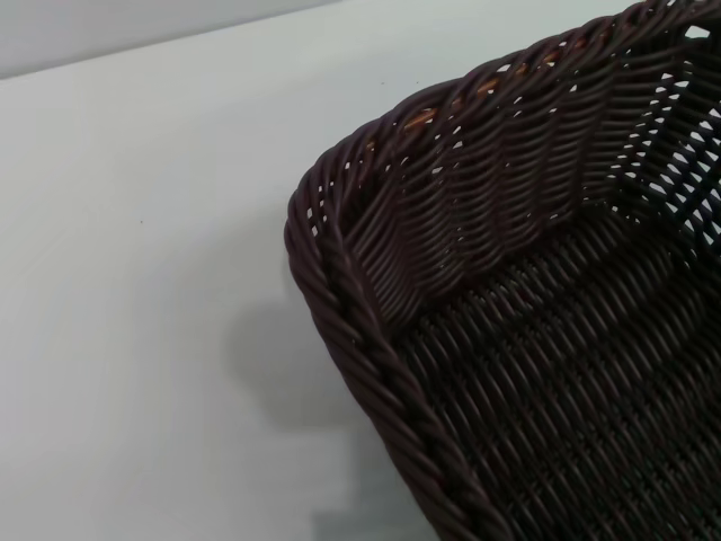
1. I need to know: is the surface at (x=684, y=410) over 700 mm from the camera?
Nope
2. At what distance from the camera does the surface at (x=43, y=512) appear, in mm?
337 mm
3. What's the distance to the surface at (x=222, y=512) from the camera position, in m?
0.337 m
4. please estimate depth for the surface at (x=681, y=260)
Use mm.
401 mm
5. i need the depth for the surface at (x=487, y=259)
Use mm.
390 mm
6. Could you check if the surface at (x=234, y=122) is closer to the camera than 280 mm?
Nope
